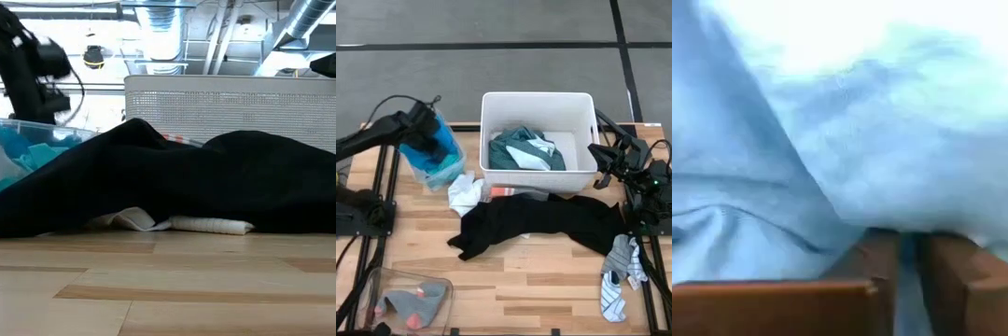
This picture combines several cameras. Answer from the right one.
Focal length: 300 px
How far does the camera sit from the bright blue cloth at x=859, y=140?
8.5 centimeters or so.

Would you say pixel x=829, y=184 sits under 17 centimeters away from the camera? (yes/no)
yes

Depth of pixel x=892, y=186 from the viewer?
Somewhere near 8.4 centimeters.

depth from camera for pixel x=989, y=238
Around 8.6 centimeters.

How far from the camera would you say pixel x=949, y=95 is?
Approximately 7.7 centimeters.

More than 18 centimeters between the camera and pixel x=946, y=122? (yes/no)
no

